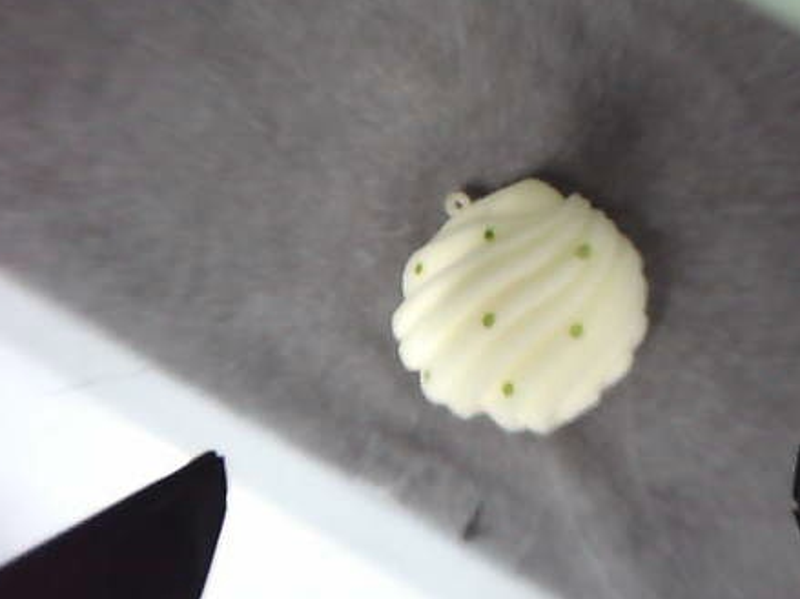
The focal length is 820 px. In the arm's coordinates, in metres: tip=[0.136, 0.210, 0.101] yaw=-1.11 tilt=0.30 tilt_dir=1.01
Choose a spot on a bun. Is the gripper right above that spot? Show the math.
Bun: at (523, 301)
Where the gripper would land: (551, 392)
Gap right in the image ≈ -0.006 m
Gap up in the image ≈ 0.020 m
Image right, in the arm's axes = (cos(yaw), sin(yaw)) = (cos(-1.11), sin(-1.11)) = (0.445, -0.896)
Image up, in the arm's axes = (-sin(yaw), cos(yaw)) = (0.896, 0.445)
Move = gap right × image right + gap up × image up = -0.006 × (0.445, -0.896) + 0.020 × (0.896, 0.445) = (0.015, 0.014) m
New position = tip + move = (0.136, 0.210) + (0.015, 0.014) = (0.151, 0.224) m
Distance to move = √(0.015² + 0.014²) = 0.021 m
Lined up (within 0.02 m)? 0.021 ≥ 0.02, so no
